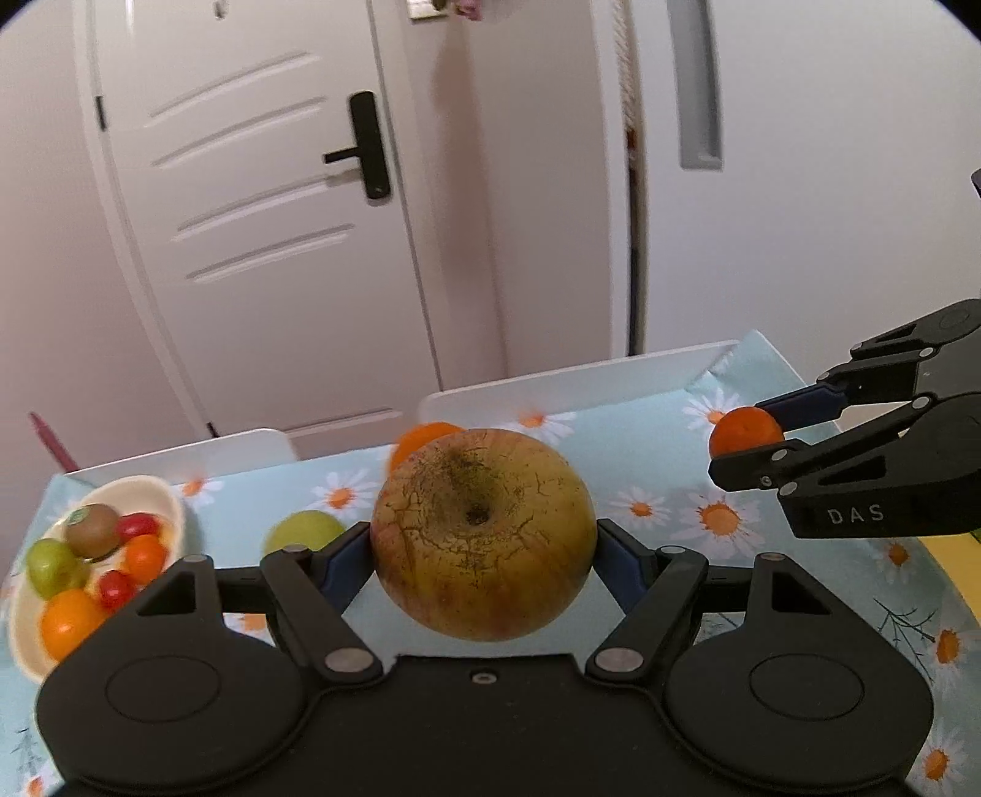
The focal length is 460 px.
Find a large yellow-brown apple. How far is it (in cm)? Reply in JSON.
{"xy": [485, 534], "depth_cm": 11.9}
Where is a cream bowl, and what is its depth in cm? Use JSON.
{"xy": [154, 491], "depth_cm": 29.2}
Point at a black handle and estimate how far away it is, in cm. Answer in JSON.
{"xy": [368, 148], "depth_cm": 90.5}
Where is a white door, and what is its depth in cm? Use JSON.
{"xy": [258, 215], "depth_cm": 96.3}
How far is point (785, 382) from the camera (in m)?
0.281
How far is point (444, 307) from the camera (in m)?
1.197
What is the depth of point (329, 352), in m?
1.218
